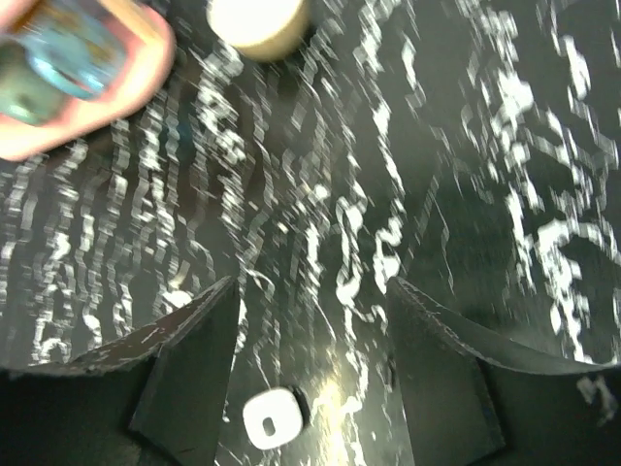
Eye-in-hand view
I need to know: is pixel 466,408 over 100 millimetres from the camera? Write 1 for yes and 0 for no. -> 0
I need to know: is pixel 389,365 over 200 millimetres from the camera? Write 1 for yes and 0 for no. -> 1
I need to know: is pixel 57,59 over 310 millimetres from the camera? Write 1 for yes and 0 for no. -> 1
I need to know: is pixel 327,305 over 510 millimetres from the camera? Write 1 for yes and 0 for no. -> 0
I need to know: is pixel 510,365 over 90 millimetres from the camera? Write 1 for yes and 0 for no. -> 0
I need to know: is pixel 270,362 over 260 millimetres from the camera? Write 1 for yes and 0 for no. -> 1
